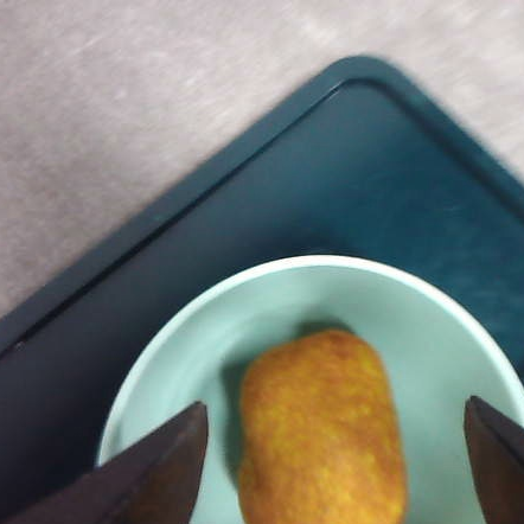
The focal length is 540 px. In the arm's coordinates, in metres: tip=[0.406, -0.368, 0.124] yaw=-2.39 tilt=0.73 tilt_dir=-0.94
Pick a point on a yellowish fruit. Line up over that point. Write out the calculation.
Yellowish fruit: at (324, 445)
Spot straight below the gripper: (327, 433)
Offset right in the picture: about -0.001 m
Offset up in the picture: about -0.004 m
Picture right, in the arm's axes = (cos(yaw), sin(yaw)) = (cos(-2.39), sin(-2.39)) = (-0.731, -0.683)
Picture up, in the arm's axes = (-sin(yaw), cos(yaw)) = (0.683, -0.731)
Move = offset right * picture right + offset up * picture up = -0.001 * (-0.731, -0.683) + (-0.004) * (0.683, -0.731) = (-0.002, 0.004) m
Target = tip + move = (0.406, -0.368) + (-0.002, 0.004) = (0.404, -0.364) m
Length of the move = sqrt((-0.002)^2 + 0.004^2) = 0.004 m
Already lined up (within 0.02 m)? 0.004 < 0.02, so yes
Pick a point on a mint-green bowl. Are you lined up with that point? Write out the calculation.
Mint-green bowl: at (448, 344)
Spot straight below the gripper: (327, 433)
Offset right in the picture: about 0.041 m
Offset up in the picture: about 0.029 m
Picture right, in the arm's axes = (cos(yaw), sin(yaw)) = (cos(-2.39), sin(-2.39)) = (-0.731, -0.683)
Picture up, in the arm's axes = (-sin(yaw), cos(yaw)) = (0.683, -0.731)
Move = offset right * picture right + offset up * picture up = 0.041 * (-0.731, -0.683) + 0.029 * (0.683, -0.731) = (-0.010, -0.049) m
Target = tip + move = (0.406, -0.368) + (-0.010, -0.049) = (0.396, -0.417) m
Length of the move = sqrt((-0.010)^2 + (-0.049)^2) = 0.050 m
Lined up (within 0.02 m)? 0.050 >= 0.02, so no
